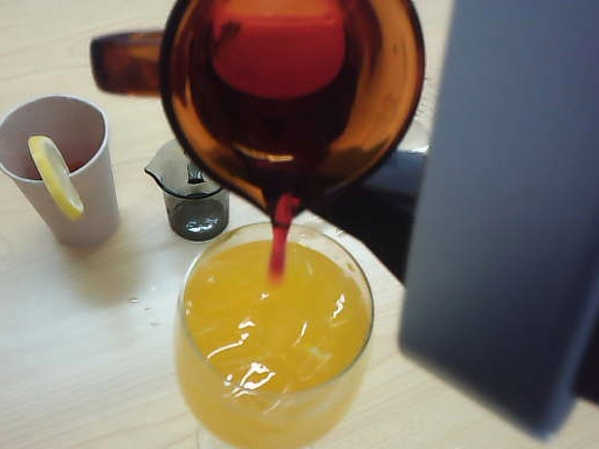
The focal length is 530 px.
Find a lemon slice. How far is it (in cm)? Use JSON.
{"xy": [46, 154], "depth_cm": 30.2}
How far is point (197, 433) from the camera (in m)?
0.348
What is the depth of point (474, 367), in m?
0.069
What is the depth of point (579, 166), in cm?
4.7
